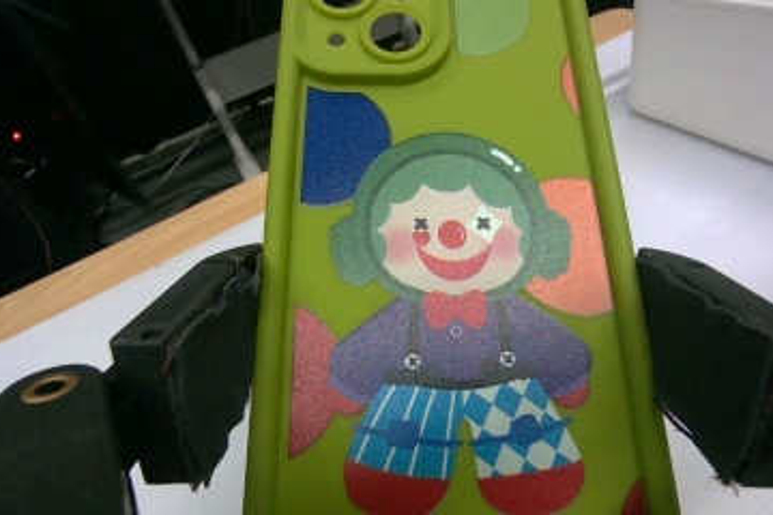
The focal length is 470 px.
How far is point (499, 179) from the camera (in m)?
0.09
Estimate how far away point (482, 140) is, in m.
0.10
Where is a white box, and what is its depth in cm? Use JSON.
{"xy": [746, 63], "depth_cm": 27.7}
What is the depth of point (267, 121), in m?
1.98
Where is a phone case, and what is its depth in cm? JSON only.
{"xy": [451, 395], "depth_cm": 7.9}
